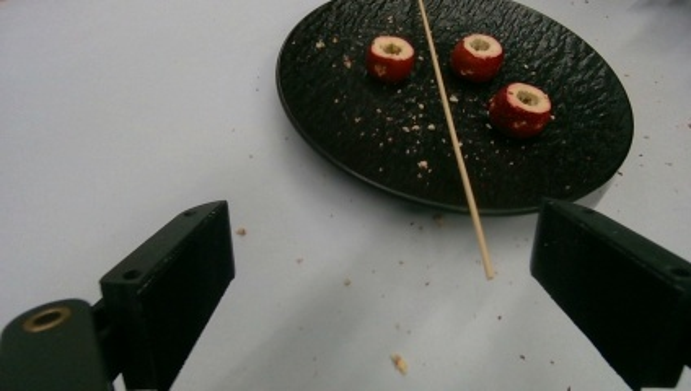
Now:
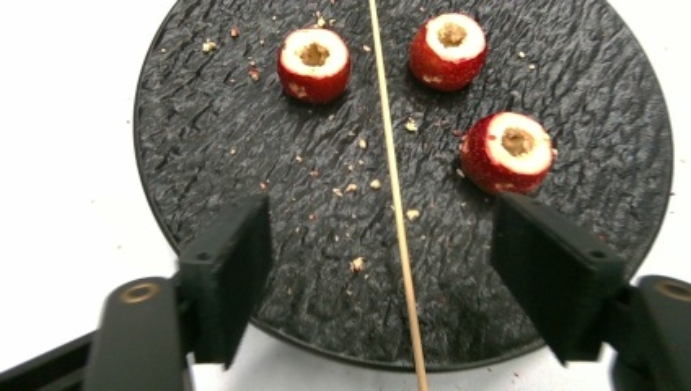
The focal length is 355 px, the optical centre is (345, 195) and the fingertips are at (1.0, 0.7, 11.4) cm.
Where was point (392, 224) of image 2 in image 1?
[444, 148]
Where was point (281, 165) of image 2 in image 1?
[367, 112]
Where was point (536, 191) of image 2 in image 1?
[541, 131]
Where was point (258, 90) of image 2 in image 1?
[349, 73]
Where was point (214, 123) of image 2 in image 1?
[323, 84]
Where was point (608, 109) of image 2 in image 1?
[587, 95]
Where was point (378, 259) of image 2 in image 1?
[437, 164]
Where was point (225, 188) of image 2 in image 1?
[332, 118]
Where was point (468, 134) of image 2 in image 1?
[493, 96]
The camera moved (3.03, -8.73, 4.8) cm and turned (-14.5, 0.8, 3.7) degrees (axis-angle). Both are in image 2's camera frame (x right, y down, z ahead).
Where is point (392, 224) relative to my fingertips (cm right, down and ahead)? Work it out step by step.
Same point in image 1: (444, 148)
Lens distortion: small
With the camera's turn undone = (444, 148) rotated by (14.5, -0.8, -3.7) degrees = (439, 45)
Parallax in y = 45 − 224 = -179 px
Pixels from centre = 45 − 195 = -150 px
Depth = (focal length × move down − pixels from centre × move ahead) / parallax = (355 × (-8.73) − (-150) × 4.8) / (-179) = (-3099.15 − (-720)) / (-179) = -2379.15 / (-179) = 13.3 cm
Right of the camera = (x − centre x) × depth / focal length = (392 − 345) × 13.3 / 355 = 1.8 cm
Down from the camera = (y − centre y) × depth / focal length = (224 − 195) × 13.3 / 355 = 1.1 cm
Offset = (right, down, depth) − fingertips = (1.8, 1.1, 13.3) − (1.0, 0.7, 11.4) = (0.8, 0.4, 1.9) cm
Would the fingertips close on that exact spot? no
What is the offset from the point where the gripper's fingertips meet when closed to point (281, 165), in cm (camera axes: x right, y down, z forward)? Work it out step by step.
Same point in image 1: (367, 112)
Lens distortion: small
With the camera's turn undone = (367, 112) rotated by (14.5, -0.8, -3.7) degrees = (355, 8)
Parallax in y = 8 − 165 = -157 px
Pixels from centre = 8 − 195 = -187 px
Depth = (focal length × move down − pixels from centre × move ahead) / parallax = (355 × (-8.73) − (-187) × 4.8) / (-157) = (-3099.15 − (-897.6)) / (-157) = -2201.55 / (-157) = 14.0 cm
Right of the camera = (x − centre x) × depth / focal length = (281 − 345) × 14.0 / 355 = -2.5 cm
Down from the camera = (y − centre y) × depth / focal length = (165 − 195) × 14.0 / 355 = -1.2 cm
Offset = (right, down, depth) − fingertips = (-2.5, -1.2, 14.0) − (1.0, 0.7, 11.4) = (-3.5, -1.9, 2.6) cm
Would the fingertips close on that exact spot? no
